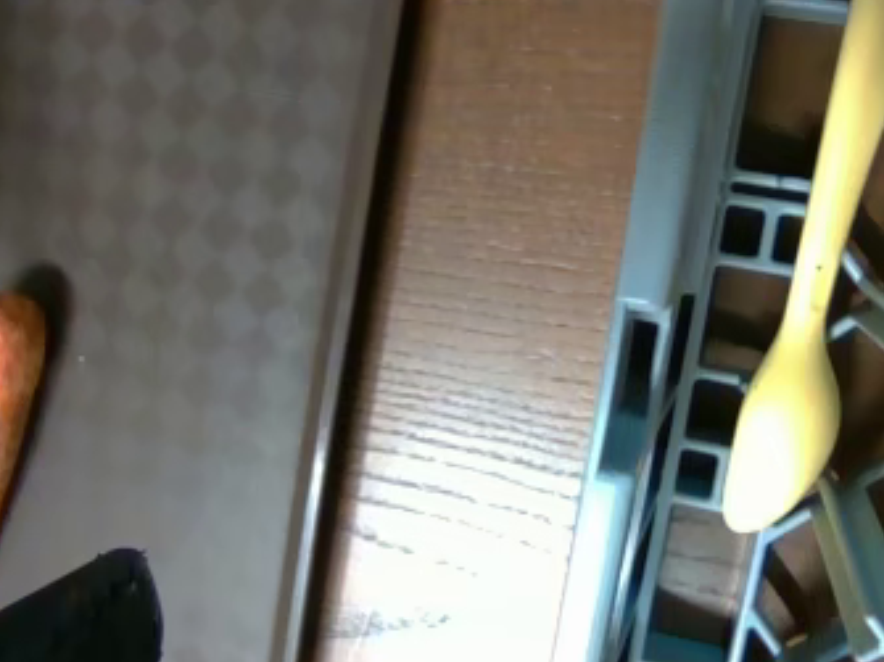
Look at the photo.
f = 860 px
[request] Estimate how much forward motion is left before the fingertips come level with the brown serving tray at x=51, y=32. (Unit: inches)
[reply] 8.2 inches
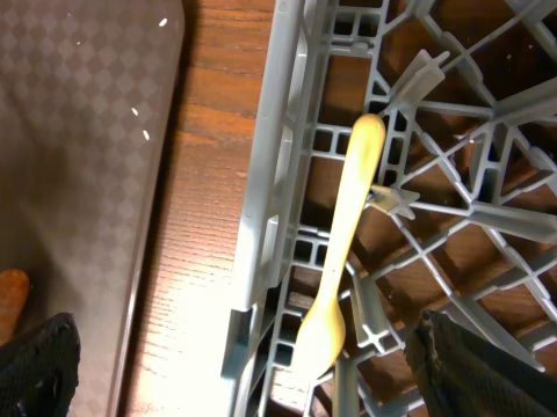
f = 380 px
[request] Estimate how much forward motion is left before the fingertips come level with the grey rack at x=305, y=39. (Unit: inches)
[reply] 3.7 inches
